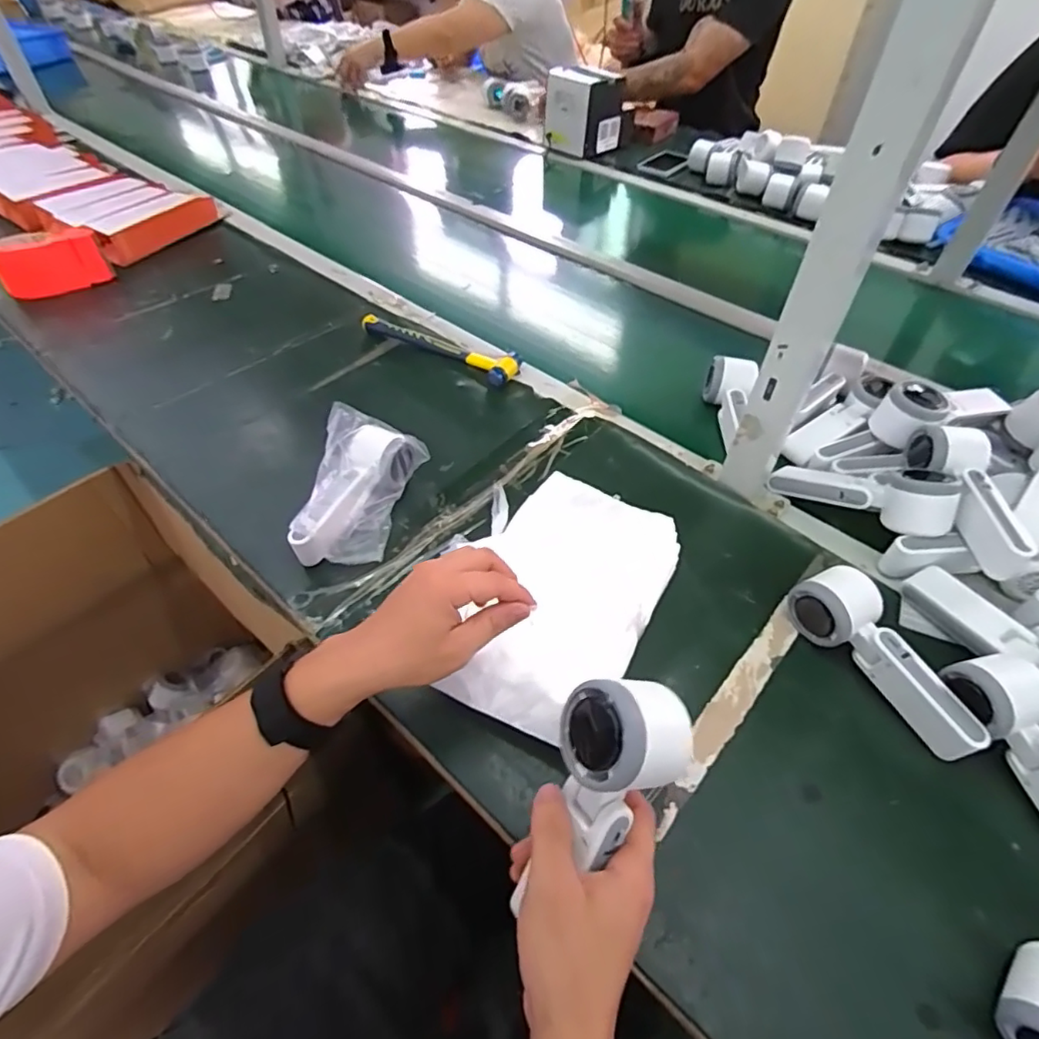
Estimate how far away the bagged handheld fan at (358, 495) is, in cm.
59.8
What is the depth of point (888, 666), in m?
0.459
